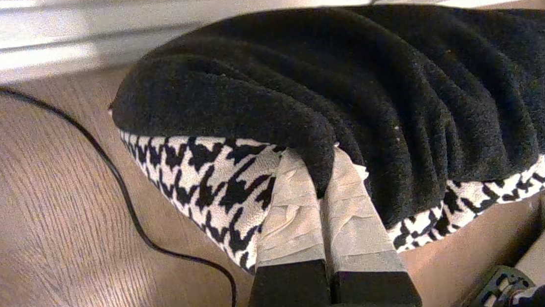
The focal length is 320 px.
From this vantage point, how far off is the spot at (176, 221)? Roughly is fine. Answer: 0.59 m.
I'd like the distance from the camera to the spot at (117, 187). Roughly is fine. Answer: 0.53 m.
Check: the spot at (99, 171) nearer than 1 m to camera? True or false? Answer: True.
